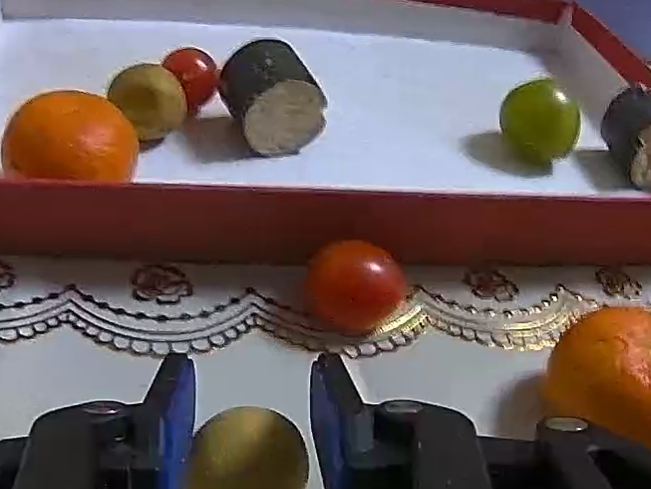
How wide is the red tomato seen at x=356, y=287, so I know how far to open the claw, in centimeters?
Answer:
The real-world width of the red tomato seen at x=356, y=287 is close to 2.7 cm.
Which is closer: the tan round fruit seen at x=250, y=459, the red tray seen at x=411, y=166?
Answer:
Of the two, the tan round fruit seen at x=250, y=459 and the red tray seen at x=411, y=166, the one nearest the camera is the tan round fruit.
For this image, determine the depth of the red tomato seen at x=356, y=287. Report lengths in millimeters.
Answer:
The red tomato seen at x=356, y=287 sits 203 mm from the camera.
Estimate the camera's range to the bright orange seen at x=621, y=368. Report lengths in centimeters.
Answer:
Along the camera's viewing axis, the bright orange seen at x=621, y=368 is 17.0 cm out.
